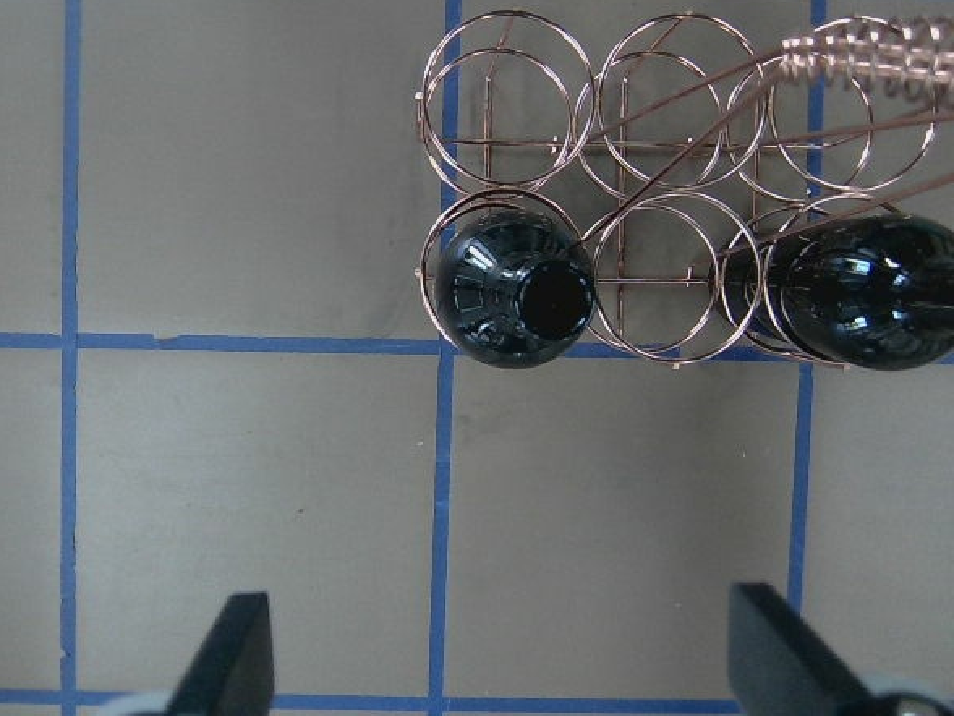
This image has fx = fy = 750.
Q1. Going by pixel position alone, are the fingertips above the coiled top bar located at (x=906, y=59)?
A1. no

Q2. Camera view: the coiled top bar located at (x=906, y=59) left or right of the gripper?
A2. right

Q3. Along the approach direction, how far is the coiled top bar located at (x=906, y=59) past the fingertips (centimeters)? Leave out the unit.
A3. 1.3

